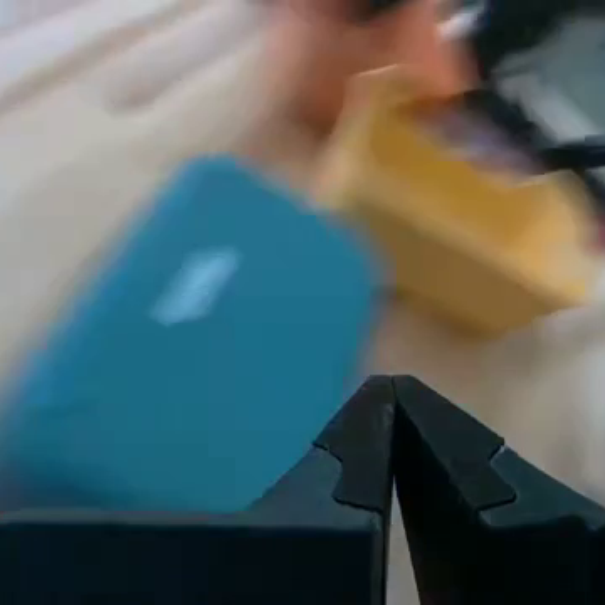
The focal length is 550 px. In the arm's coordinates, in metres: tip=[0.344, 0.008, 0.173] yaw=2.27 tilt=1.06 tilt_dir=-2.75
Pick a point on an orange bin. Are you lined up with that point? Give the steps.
Orange bin: at (474, 212)
Going straight down, the gripper lands at: (168, 567)
Error right in the image ≈ 0.198 m
Error up in the image ≈ 0.296 m
Image right, in the arm's axes = (cos(yaw), sin(yaw)) = (cos(2.27), sin(2.27)) = (-0.644, 0.765)
Image up, in the arm's axes = (-sin(yaw), cos(yaw)) = (-0.765, -0.644)
Move = error right × image right + error up × image up = 0.198 × (-0.644, 0.765) + 0.296 × (-0.765, -0.644) = (-0.354, -0.039) m
New position = tip + move = (0.344, 0.008) + (-0.354, -0.039) = (-0.010, -0.031) m
Length of the move = √((-0.354)² + (-0.039)²) = 0.356 m
Lined up (within 0.02 m)? 0.356 ≥ 0.02, so no
